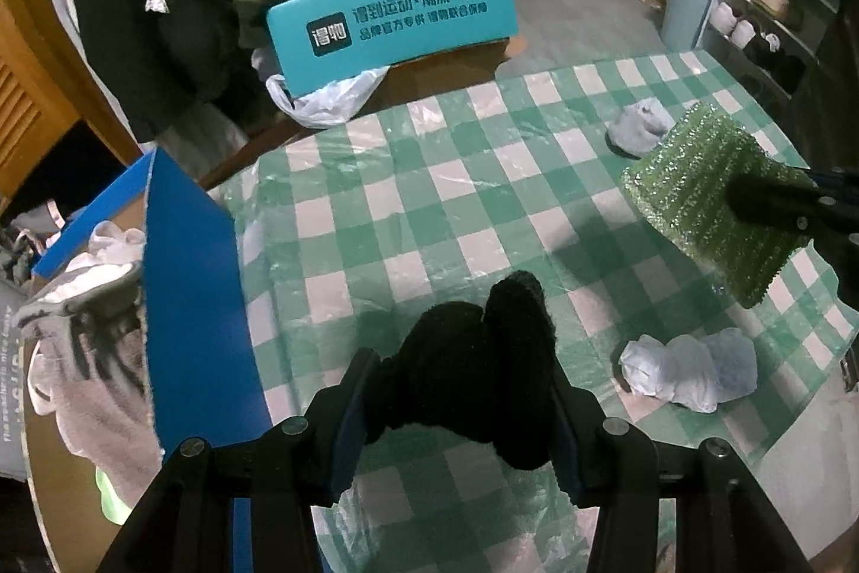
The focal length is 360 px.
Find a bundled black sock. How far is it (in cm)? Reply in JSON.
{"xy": [472, 371], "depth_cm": 9.0}
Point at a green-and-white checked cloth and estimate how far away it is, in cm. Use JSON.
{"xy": [377, 219], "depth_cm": 27.2}
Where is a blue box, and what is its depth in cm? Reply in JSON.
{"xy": [337, 32], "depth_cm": 38.1}
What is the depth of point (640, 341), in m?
0.209
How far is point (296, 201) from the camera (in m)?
0.272
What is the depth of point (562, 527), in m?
0.167
